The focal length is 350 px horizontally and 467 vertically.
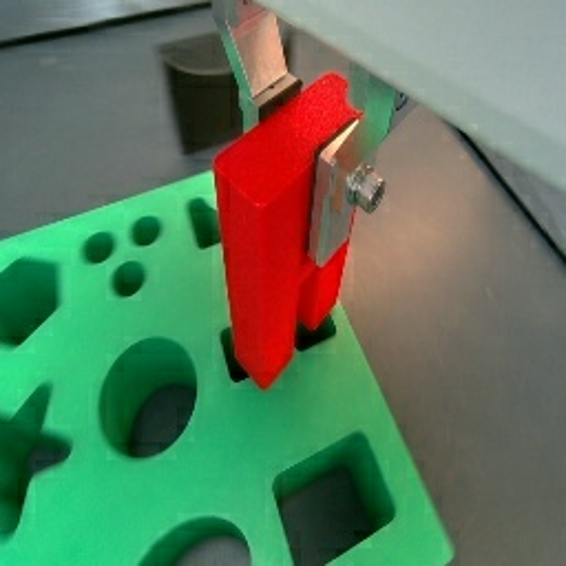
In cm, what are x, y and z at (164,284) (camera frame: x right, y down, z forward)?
(-7.1, -0.1, 22.0)

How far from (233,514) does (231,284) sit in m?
0.08

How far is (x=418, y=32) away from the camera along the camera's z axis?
2.57 inches

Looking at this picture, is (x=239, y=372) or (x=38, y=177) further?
(x=38, y=177)

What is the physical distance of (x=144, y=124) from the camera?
1.219 ft

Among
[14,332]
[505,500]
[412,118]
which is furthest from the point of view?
[412,118]

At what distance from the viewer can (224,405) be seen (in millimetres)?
186

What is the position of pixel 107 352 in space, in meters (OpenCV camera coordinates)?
(-0.097, 0.029, 0.198)

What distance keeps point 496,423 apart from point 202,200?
0.24 m

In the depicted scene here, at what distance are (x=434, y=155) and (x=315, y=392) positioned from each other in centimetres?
26.4

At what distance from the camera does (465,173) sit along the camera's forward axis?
0.35 meters

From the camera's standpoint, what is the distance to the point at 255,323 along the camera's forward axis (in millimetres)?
148

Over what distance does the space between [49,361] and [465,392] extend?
268mm

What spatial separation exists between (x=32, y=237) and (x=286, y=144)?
0.675 ft

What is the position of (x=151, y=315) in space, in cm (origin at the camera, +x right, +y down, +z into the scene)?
(-7.6, 1.3, 21.0)

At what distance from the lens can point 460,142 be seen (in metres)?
0.37

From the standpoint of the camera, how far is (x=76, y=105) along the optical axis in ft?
1.27

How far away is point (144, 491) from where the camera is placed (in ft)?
0.54

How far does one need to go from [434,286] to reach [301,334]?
0.403 ft

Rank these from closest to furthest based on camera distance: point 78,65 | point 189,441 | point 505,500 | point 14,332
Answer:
point 189,441, point 505,500, point 14,332, point 78,65

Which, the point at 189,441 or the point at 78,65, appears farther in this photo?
the point at 78,65

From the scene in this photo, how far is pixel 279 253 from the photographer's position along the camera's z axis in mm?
128

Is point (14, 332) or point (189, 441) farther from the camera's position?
point (14, 332)
